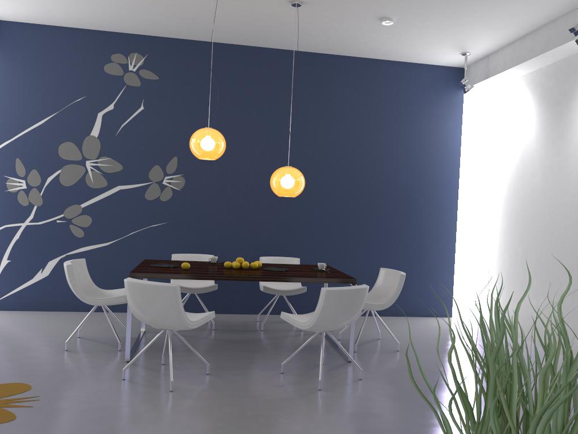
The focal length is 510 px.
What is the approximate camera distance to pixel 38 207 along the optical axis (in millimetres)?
6217

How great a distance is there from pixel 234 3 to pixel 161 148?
2.07 meters

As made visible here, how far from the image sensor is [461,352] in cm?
529

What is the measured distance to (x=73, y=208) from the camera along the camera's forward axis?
6282mm

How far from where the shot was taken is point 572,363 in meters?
0.52

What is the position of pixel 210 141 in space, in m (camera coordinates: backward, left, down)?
(-4.86, 0.75, -0.73)

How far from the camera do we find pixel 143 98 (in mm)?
6391

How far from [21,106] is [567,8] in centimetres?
614

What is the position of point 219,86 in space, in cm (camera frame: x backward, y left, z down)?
(-654, 90, -168)

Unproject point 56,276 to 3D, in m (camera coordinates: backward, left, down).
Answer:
(-6.27, 2.86, 0.74)

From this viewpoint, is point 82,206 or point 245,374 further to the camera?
point 82,206

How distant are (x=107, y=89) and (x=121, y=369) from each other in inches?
143

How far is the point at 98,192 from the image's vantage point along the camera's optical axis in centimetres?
633

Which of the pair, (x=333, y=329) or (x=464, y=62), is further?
(x=464, y=62)

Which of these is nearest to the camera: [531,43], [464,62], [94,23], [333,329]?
[333,329]

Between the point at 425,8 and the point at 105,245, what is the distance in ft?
15.1

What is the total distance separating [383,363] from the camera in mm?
4749

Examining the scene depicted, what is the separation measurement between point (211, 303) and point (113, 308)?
3.99 ft

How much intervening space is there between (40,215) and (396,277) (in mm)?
4317

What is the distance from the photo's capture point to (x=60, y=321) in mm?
5784

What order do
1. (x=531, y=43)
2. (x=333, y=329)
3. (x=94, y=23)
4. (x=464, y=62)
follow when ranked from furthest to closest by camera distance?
(x=464, y=62), (x=94, y=23), (x=531, y=43), (x=333, y=329)

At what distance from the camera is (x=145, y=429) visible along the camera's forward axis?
312 cm

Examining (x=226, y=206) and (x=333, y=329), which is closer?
(x=333, y=329)
